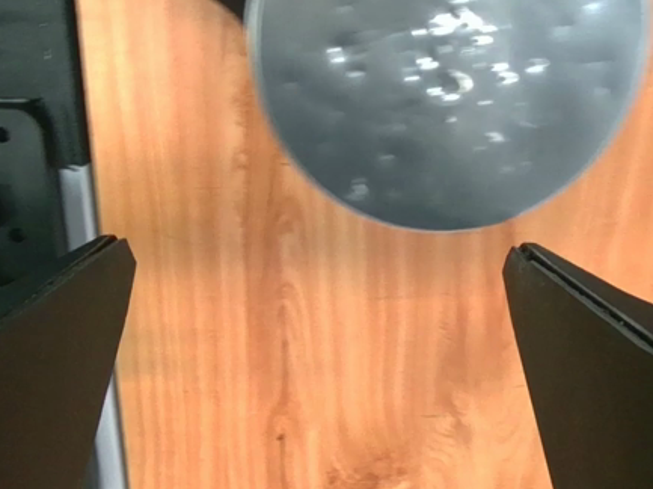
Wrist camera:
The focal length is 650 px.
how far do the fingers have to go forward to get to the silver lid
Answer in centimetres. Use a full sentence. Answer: Along the gripper's pointing direction, the silver lid lies ahead of the fingertips by 3 centimetres.
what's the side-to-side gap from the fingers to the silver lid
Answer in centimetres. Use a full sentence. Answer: The TCP must translate sideways to align with the silver lid, by 3 centimetres to the right.
